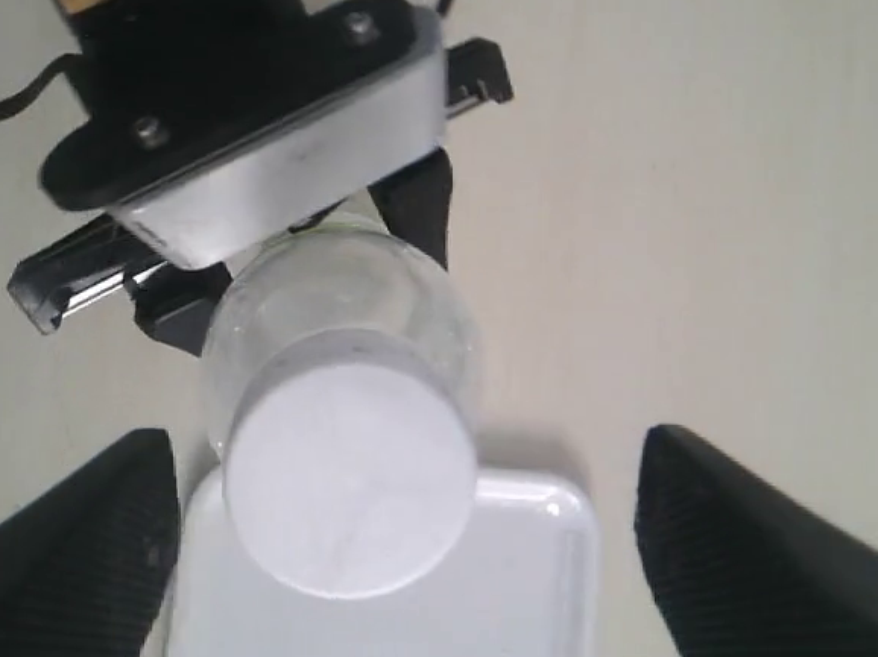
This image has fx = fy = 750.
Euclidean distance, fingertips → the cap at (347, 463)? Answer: Around 0.6 inches.
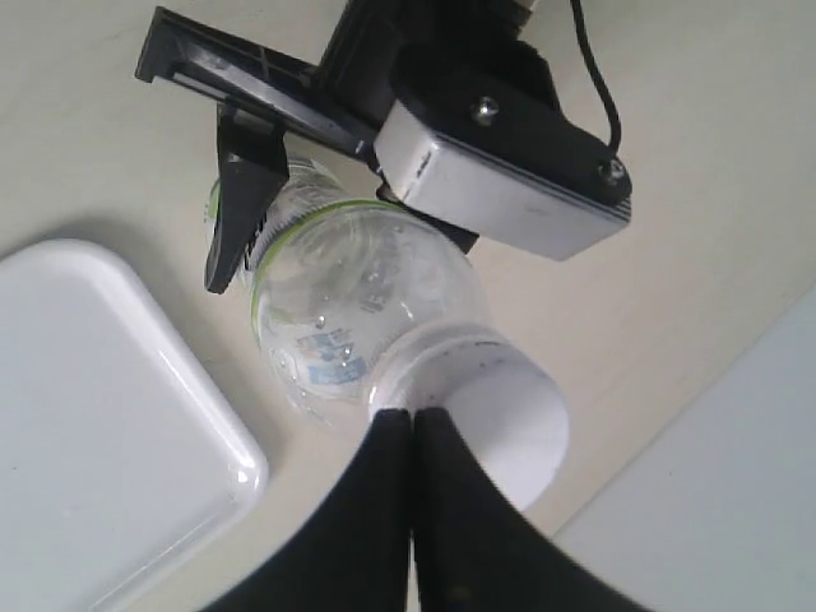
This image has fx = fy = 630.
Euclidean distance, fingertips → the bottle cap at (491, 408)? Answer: Around 0.7 inches.
